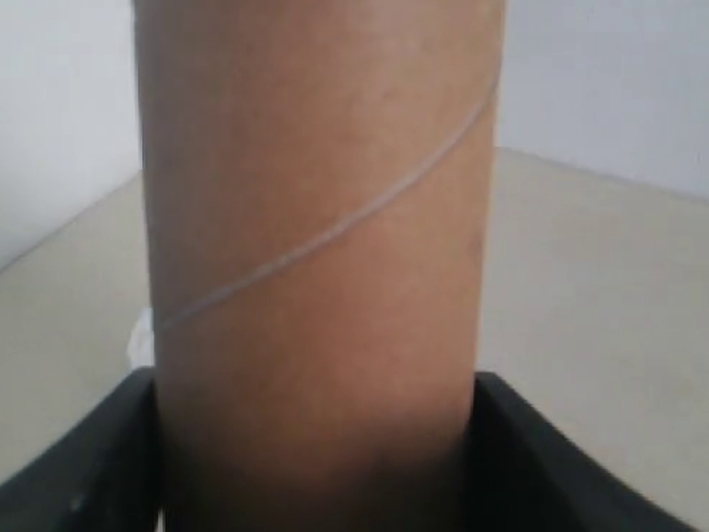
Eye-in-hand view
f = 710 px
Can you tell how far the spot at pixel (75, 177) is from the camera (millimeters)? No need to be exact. ~849 mm
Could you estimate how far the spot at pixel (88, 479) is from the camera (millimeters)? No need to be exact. ~81 mm
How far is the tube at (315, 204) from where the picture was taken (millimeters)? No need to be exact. ~82 mm
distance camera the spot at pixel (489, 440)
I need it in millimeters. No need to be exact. ~103 mm
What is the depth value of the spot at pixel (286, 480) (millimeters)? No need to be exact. ~94 mm
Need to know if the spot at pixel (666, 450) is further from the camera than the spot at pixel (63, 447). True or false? True
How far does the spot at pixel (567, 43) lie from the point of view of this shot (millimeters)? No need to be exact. ~614 mm
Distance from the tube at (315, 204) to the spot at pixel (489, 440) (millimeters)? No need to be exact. ~45 mm
